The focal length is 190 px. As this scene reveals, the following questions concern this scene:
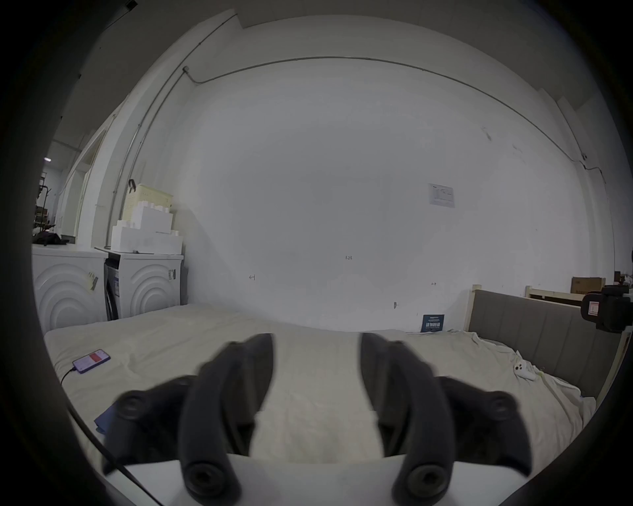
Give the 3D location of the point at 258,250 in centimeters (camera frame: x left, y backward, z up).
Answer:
(40.0, -124.7, 2.3)

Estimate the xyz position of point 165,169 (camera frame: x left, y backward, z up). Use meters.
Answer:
(1.630, -1.428, 0.906)

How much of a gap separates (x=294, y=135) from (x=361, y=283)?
1.20 metres

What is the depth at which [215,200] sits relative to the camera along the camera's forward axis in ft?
4.31

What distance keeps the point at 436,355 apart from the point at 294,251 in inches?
40.34

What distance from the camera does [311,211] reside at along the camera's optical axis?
1.22 meters

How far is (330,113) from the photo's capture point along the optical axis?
1232 millimetres

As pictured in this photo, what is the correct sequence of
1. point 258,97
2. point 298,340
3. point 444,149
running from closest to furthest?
point 298,340 → point 444,149 → point 258,97

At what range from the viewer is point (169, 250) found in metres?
1.11

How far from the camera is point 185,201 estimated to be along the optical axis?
4.453ft

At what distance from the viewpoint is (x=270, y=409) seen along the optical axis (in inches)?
14.74

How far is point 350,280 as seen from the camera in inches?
45.96

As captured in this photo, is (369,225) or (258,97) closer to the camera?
(369,225)

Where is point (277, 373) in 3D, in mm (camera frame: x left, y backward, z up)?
(138, -562, -422)

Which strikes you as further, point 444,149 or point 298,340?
point 444,149

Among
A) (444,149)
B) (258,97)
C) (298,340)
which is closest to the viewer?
(298,340)

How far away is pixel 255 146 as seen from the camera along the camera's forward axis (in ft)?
4.23

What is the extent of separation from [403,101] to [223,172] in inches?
66.54

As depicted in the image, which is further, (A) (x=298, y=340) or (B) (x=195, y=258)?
(B) (x=195, y=258)

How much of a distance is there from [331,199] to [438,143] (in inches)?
40.94

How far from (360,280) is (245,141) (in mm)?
1419

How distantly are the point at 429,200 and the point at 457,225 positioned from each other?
0.931ft

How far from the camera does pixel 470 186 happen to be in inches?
43.10
